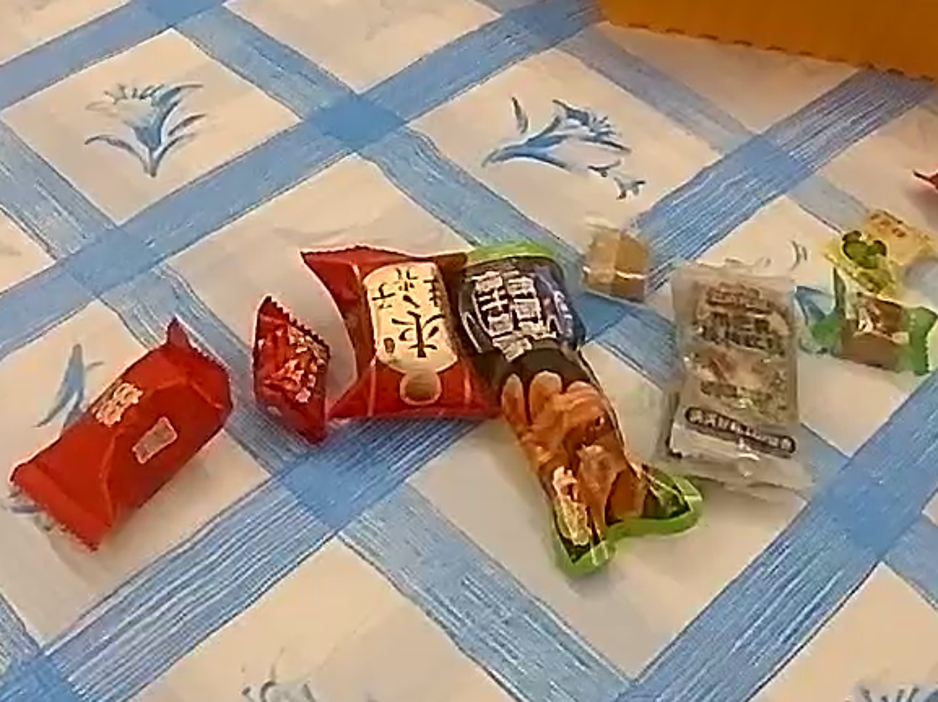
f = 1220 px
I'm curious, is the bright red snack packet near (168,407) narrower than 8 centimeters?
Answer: Yes.
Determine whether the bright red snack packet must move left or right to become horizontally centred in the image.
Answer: Right.
